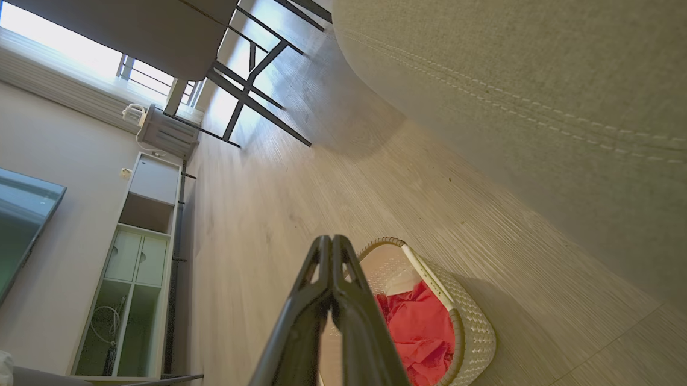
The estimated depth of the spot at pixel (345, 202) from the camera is 0.8 metres.
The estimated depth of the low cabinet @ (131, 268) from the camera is 1.6 metres.
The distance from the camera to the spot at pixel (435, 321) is 0.4 metres.
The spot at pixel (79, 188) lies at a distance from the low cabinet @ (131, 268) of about 1.1 metres.
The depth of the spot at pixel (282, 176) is 1.2 metres.
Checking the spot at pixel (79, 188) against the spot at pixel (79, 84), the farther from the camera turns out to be the spot at pixel (79, 84).
